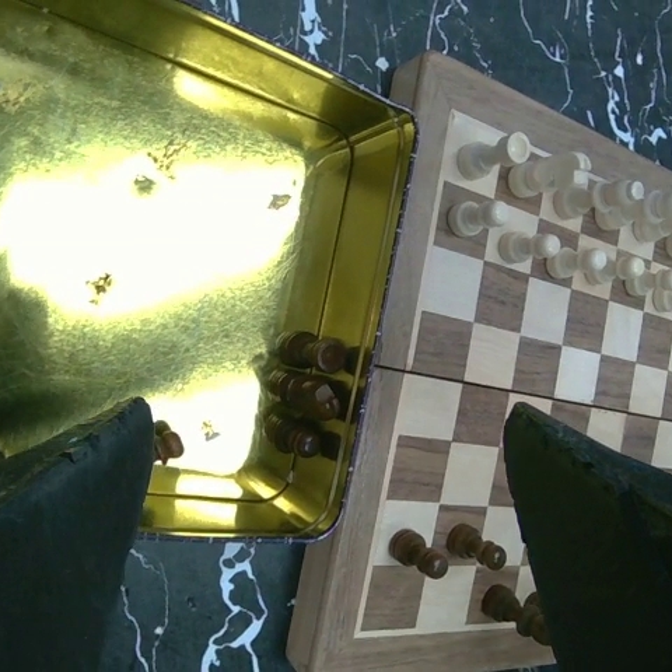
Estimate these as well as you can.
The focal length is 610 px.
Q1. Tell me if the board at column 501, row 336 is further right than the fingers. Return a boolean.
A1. True

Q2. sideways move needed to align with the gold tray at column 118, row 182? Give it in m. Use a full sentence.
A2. Compared with the fingertips, the gold tray at column 118, row 182 sits off to the side by 0.080 metres left.

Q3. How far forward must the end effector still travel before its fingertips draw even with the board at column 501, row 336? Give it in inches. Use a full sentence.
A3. Counting only the direction the gripper points, the board at column 501, row 336 is ahead of the jaw tips by 4.3 inches.

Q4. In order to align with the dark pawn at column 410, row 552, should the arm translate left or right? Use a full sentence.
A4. From the hand's current position, the dark pawn at column 410, row 552 is to the right.

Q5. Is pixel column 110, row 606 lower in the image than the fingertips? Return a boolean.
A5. True.

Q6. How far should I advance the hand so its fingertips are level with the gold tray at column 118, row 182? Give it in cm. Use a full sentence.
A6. Counting only the direction the gripper points, the gold tray at column 118, row 182 is ahead of the jaw tips by 10.9 centimetres.

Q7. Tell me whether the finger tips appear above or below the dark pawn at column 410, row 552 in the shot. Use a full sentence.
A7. The finger tips appear above the dark pawn at column 410, row 552 in the shot.

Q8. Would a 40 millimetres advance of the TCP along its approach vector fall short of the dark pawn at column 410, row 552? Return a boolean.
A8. False

